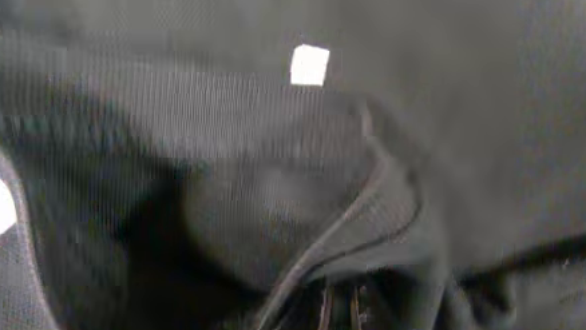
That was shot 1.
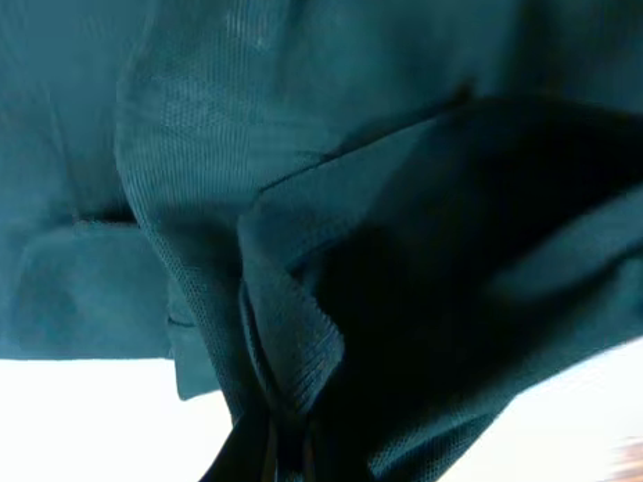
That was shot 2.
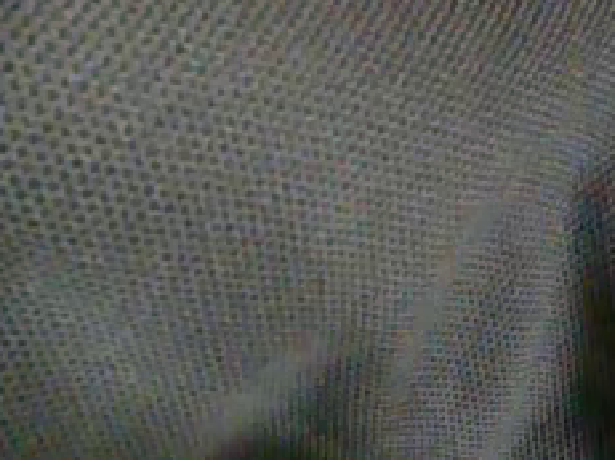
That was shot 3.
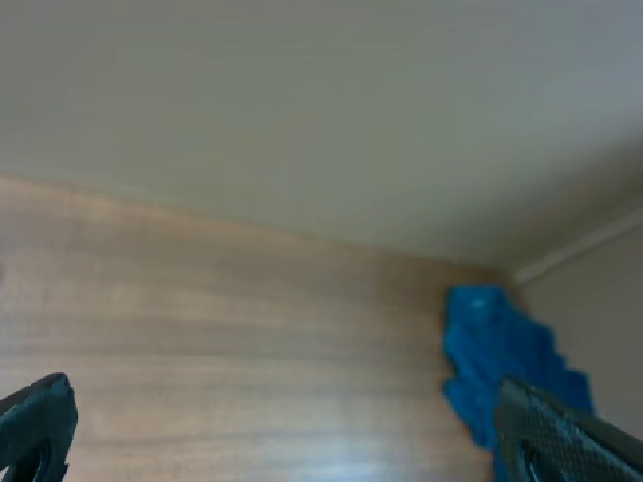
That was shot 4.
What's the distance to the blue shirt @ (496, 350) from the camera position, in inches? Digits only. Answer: 33
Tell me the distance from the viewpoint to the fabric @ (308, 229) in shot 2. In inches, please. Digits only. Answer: 6
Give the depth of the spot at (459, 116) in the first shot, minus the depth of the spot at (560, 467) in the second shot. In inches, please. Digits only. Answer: -7
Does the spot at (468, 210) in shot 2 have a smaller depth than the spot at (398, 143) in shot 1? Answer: No
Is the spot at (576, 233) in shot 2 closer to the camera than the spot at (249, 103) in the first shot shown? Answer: No
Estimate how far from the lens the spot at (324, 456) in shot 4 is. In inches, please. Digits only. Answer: 22
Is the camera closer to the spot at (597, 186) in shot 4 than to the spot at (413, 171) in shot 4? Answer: No
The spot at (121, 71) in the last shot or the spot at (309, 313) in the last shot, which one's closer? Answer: spot at (121, 71) in the last shot
